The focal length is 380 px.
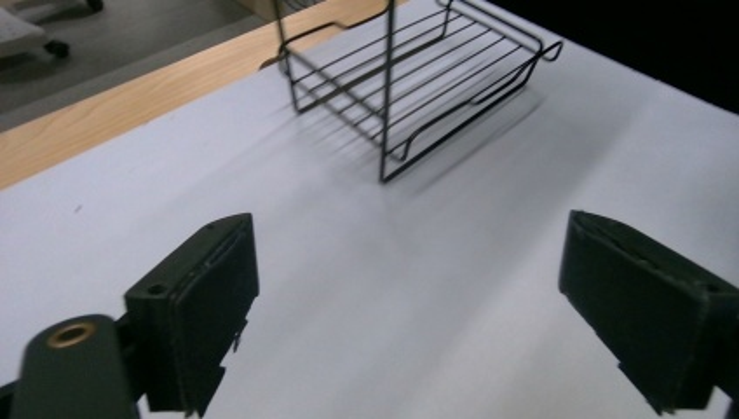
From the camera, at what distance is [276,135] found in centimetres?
31.4

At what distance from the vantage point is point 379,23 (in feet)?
1.392

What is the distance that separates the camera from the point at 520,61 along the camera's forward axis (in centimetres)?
38.9

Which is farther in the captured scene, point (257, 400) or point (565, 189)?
point (565, 189)

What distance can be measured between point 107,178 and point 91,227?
0.044 m

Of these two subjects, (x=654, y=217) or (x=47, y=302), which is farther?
(x=654, y=217)

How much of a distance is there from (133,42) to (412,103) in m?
1.534

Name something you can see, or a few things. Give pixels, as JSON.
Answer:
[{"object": "wire rack", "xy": [410, 79]}]

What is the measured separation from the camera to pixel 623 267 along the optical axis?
0.072 m

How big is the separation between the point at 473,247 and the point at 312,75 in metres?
0.225

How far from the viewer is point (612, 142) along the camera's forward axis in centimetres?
32.5

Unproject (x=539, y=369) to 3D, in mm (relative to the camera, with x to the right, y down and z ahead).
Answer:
(95, 90, 212)

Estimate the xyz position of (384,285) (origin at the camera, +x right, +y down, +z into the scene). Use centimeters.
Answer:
(0.9, 4.7, 23.8)

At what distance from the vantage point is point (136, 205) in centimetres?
26.6

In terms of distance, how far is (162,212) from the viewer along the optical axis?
0.264m

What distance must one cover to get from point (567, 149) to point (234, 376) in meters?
0.301

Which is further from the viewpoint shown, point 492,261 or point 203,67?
point 203,67

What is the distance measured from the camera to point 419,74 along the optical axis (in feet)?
1.223
